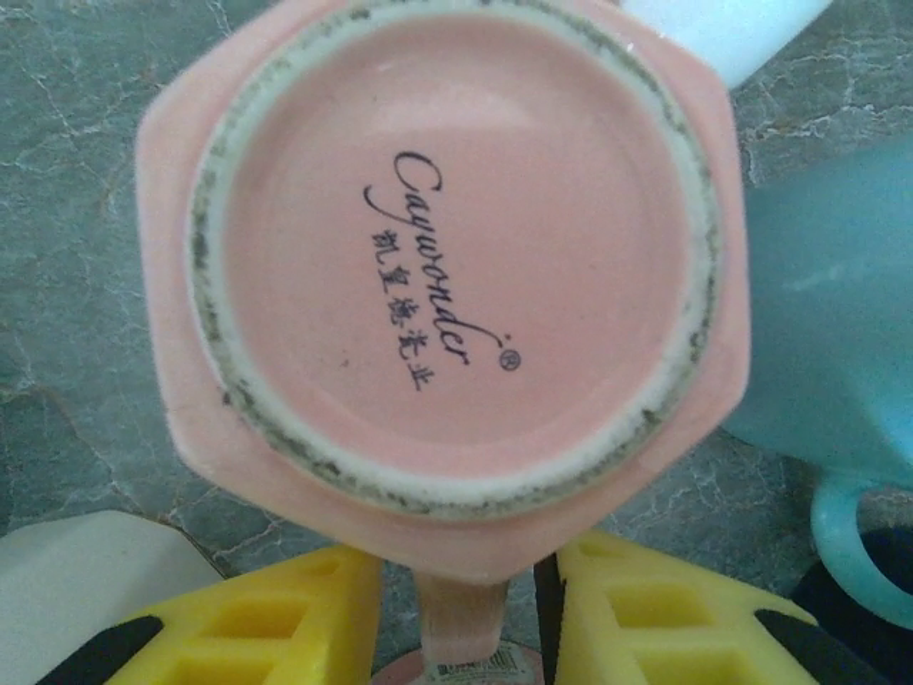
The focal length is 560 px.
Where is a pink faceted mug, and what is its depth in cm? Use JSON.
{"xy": [442, 229], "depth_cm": 5.1}
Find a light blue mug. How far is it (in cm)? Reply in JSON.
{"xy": [829, 400], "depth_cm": 11.2}
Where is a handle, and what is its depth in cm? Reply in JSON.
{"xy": [838, 493], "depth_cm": 15.2}
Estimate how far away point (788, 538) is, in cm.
17.2
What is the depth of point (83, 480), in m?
0.154
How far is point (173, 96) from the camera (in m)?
0.050
